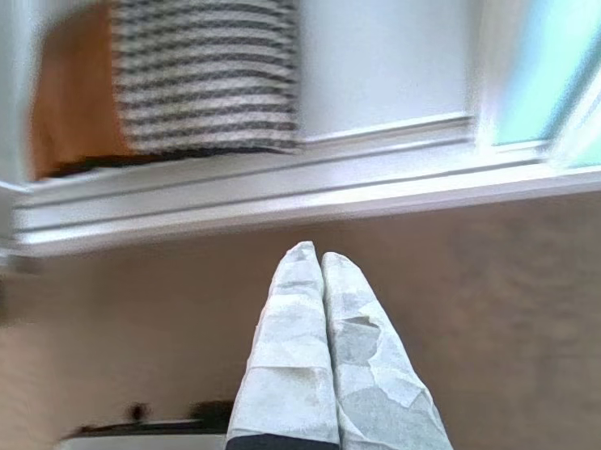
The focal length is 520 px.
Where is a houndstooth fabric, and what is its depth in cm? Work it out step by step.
Position in the image: (204, 51)
Endpoints: (114, 77), (296, 77)
Span in the image = 296 − 114 = 182 px
Real span ≈ 23.9 cm
Depth = focal length × real span ÷ span in the image = 520 × 23.9 ÷ 182 = 68.3 cm
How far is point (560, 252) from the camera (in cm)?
69.0
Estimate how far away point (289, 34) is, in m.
0.658
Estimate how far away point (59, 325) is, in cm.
93.4
